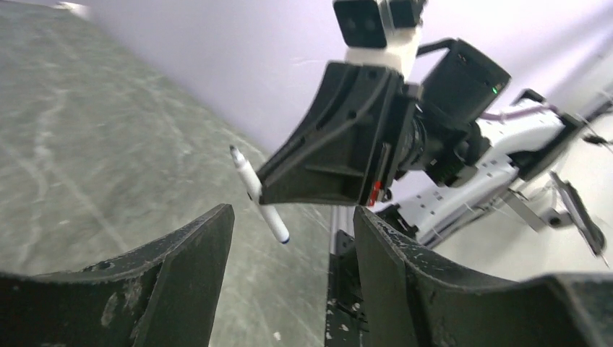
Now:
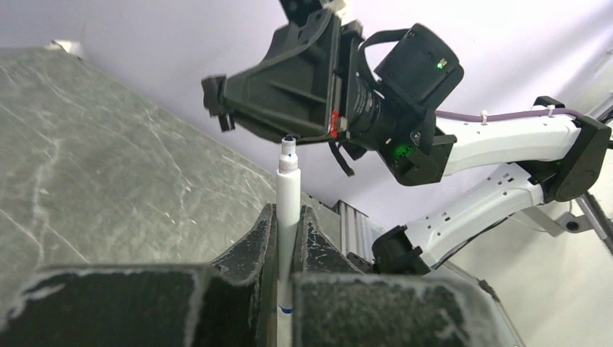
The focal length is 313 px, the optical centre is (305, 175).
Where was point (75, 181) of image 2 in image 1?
[77, 130]
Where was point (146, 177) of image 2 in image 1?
[146, 136]
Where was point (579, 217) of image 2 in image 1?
[562, 215]
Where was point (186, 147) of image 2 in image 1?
[187, 115]
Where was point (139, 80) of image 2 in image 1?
[144, 49]
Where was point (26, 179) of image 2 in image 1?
[30, 121]
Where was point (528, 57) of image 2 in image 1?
[524, 52]
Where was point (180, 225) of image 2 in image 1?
[177, 183]
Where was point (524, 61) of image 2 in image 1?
[521, 56]
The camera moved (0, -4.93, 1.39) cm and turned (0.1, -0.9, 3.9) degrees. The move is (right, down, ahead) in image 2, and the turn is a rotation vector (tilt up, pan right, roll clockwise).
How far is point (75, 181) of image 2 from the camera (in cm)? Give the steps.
Match in image 1: (77, 130)
Lens distortion: small
Corrected for the turn = (77, 130) rotated by (-0.1, 0.9, -3.9) degrees = (82, 146)
Disparity in y = 146 − 181 = -35 px
Pixels from centre = 146 − 175 = -29 px
Depth = (focal length × move down − pixels from centre × move ahead) / disparity = (313 × (-4.93) − (-29) × 1.39) / (-35) = (-1543.09 − (-40.31)) / (-35) = -1502.78 / (-35) = 42.9 cm
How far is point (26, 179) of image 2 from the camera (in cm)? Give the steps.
Match in image 1: (30, 121)
Lens distortion: small
Corrected for the turn = (30, 121) rotated by (-0.1, 0.9, -3.9) degrees = (36, 141)
Disparity in y = 141 − 179 = -38 px
Pixels from centre = 141 − 175 = -34 px
Depth = (focal length × move down − pixels from centre × move ahead) / disparity = (313 × (-4.93) − (-34) × 1.39) / (-38) = (-1543.09 − (-47.26)) / (-38) = -1495.83 / (-38) = 39.4 cm
